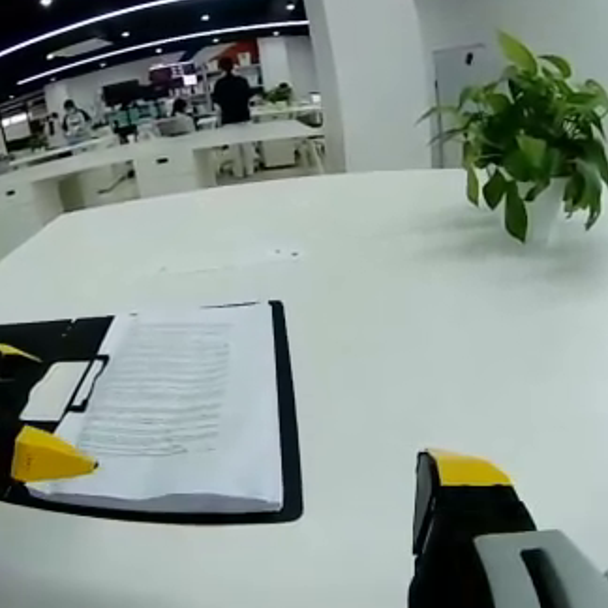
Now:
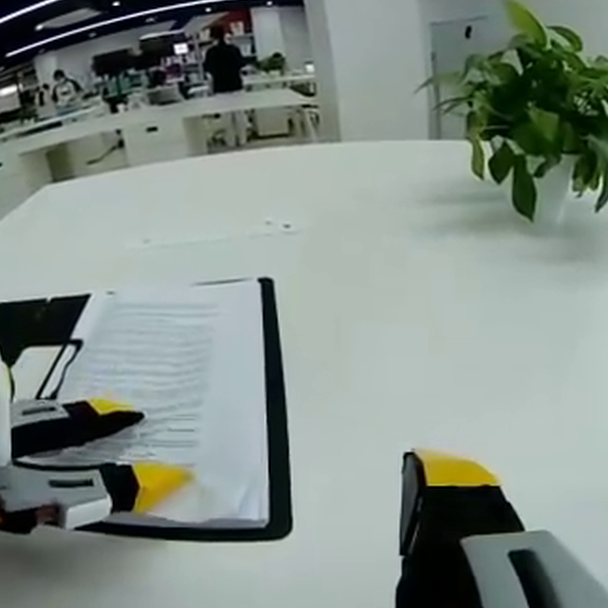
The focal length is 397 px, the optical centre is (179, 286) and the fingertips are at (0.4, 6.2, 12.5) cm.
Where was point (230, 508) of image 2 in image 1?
[246, 495]
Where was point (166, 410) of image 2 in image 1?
[188, 411]
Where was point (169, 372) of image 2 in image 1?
[190, 380]
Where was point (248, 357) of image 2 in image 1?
[261, 368]
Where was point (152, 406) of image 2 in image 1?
[176, 408]
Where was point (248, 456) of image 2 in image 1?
[262, 451]
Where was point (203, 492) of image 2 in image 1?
[222, 481]
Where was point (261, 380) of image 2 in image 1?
[273, 387]
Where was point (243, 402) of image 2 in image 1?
[256, 406]
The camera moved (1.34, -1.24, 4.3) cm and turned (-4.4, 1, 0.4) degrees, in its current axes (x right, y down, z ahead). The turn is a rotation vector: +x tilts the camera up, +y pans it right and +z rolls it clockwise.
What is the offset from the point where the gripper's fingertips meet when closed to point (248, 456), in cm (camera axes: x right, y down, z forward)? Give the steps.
In image 1: (262, 451)
Lens distortion: noticeable, but triangulation still works here
Corrected for the turn = (262, 451) rotated by (4.4, -1, -0.4) degrees = (254, 415)
Parallax in y = 415 - 456 = -41 px
Pixels from centre = 415 - 286 = 129 px
Depth = (focal length * move down - pixels from centre * move ahead) / parallax = (397 * (-1.24) - 129 * 4.3) / (-41) = (-492.28 - 554.7) / (-41) = -1046.98 / (-41) = 25.5 cm
Right of the camera ≈ 4.8 cm
Down from the camera ≈ 11.9 cm
From the fingertips = (right, down, depth) - fingertips = (4.8, 11.9, 25.5) - (0.4, 6.2, 12.5) = (4.4, 5.7, 13.0) cm
Between the fingers? no
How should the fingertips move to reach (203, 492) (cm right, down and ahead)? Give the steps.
In image 1: (222, 481)
Lens distortion: noticeable, but triangulation still works here
Corrected for the turn = (222, 481) rotated by (4.4, -1, -0.4) degrees = (215, 444)
Parallax in y = 444 - 492 = -48 px
Pixels from centre = 444 - 286 = 158 px
Depth = (focal length * move down - pixels from centre * move ahead) / parallax = (397 * (-1.24) - 158 * 4.3) / (-48) = (-492.28 - 679.4) / (-48) = -1171.68 / (-48) = 24.4 cm
Right of the camera ≈ 1.6 cm
Down from the camera ≈ 14.0 cm
From the fingertips = (right, down, depth) - fingertips = (1.6, 14.0, 24.4) - (0.4, 6.2, 12.5) = (1.2, 7.8, 11.9) cm
Between the fingers? no
